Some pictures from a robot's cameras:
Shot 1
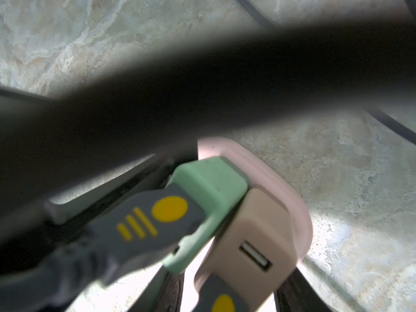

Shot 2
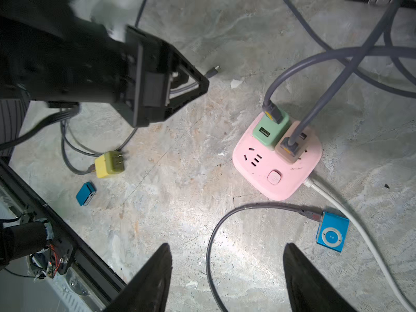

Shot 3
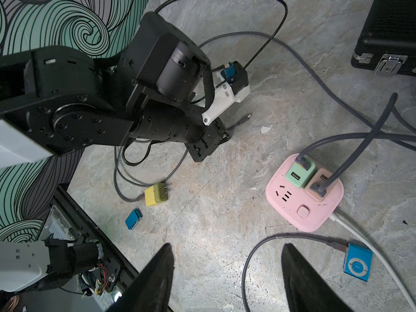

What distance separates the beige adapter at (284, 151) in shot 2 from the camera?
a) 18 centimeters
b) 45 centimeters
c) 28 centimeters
a)

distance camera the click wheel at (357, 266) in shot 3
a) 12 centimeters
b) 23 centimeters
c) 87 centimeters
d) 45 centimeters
b)

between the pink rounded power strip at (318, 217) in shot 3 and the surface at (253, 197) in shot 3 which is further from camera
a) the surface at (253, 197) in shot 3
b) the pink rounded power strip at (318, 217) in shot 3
a)

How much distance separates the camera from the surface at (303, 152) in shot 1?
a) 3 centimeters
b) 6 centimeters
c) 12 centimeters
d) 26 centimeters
c)

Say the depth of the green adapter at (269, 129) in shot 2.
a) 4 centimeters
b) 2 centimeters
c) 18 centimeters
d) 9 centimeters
c)

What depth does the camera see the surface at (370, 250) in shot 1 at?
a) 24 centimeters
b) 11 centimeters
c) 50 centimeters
b)

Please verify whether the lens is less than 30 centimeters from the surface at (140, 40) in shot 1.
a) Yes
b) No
a)

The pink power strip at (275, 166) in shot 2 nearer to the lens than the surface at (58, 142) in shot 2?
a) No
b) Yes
b)

